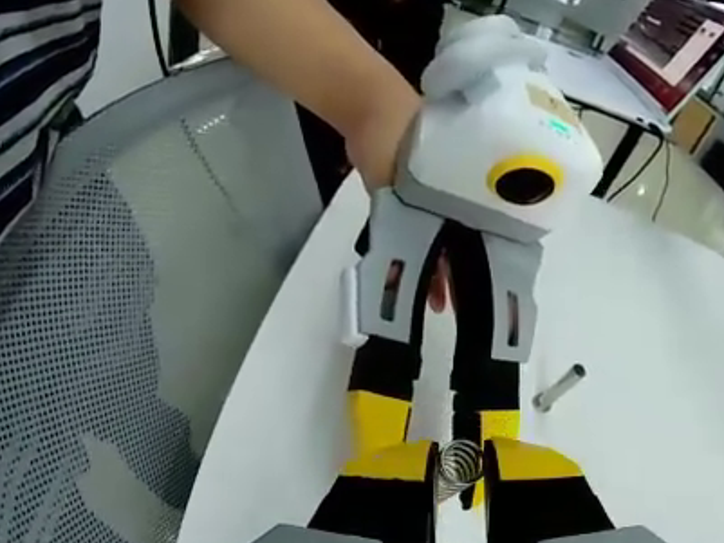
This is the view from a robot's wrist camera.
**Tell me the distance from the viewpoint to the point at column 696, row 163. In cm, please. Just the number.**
324.0

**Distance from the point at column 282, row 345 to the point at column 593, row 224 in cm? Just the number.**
43.2

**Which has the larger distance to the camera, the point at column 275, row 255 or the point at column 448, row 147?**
point at column 275, row 255

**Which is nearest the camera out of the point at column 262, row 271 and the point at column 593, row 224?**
point at column 262, row 271

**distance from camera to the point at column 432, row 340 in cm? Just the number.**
30.1

